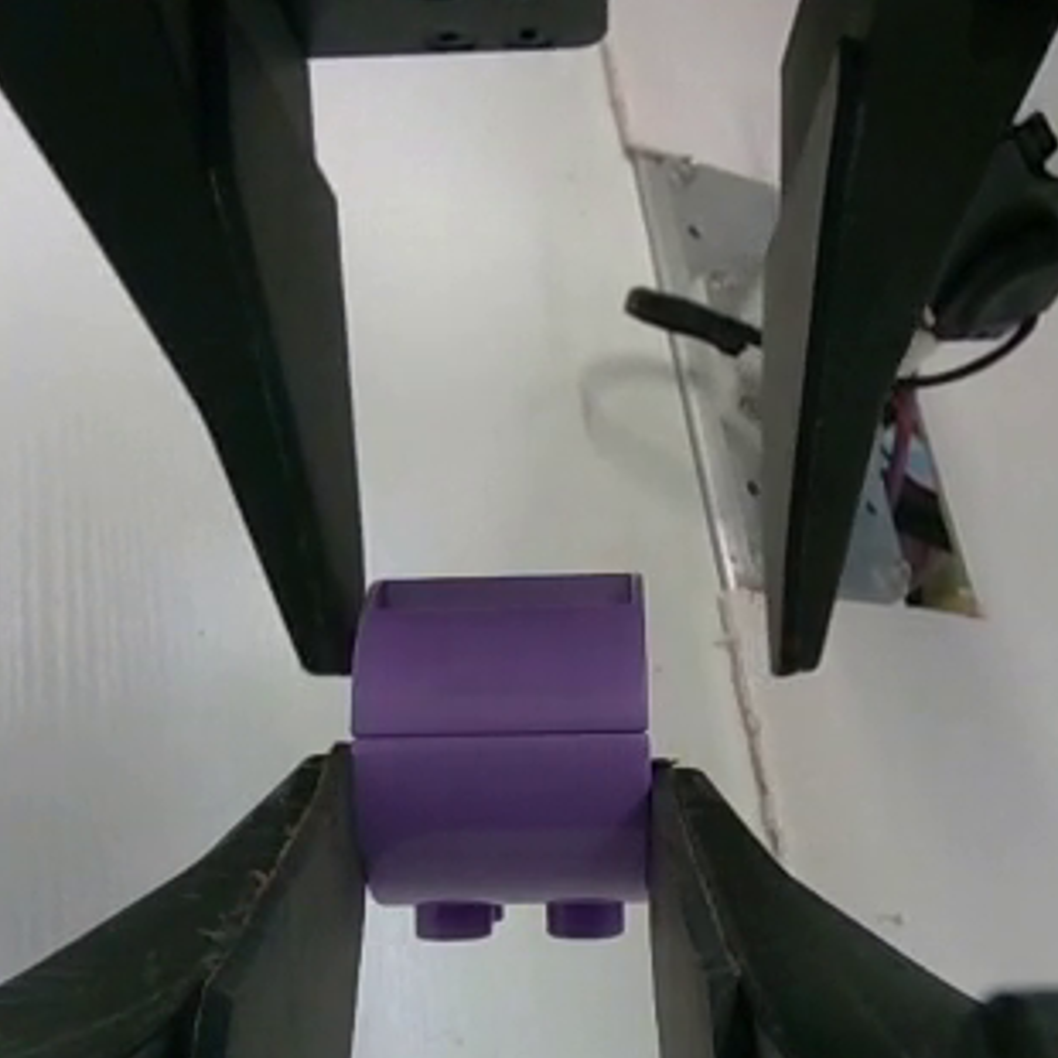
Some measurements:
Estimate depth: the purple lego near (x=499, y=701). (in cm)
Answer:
14.3 cm.
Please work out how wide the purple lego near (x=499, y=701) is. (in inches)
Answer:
1.2 in.
